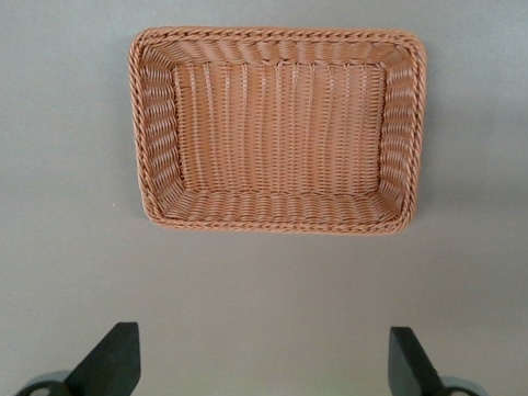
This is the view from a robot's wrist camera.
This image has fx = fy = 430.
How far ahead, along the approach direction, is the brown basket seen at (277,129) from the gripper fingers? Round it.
Roughly 0.41 m ahead of the tips.

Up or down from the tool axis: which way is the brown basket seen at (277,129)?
You'd move up.

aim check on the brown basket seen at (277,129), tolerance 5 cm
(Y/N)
N.

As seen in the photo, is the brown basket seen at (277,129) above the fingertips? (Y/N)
Y.

